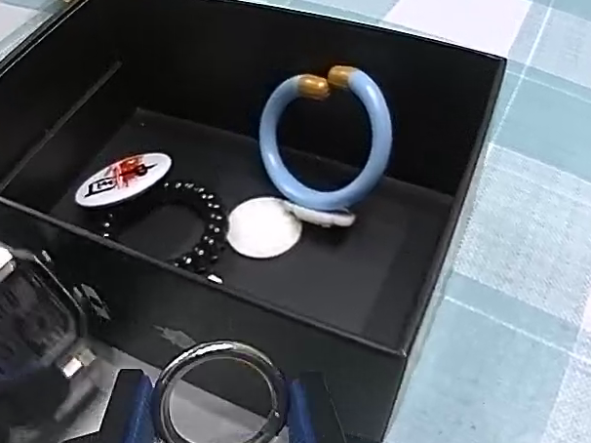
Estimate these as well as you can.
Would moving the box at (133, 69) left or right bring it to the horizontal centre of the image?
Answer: right
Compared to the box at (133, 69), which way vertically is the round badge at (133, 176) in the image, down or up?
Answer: down
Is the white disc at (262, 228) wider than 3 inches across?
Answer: no
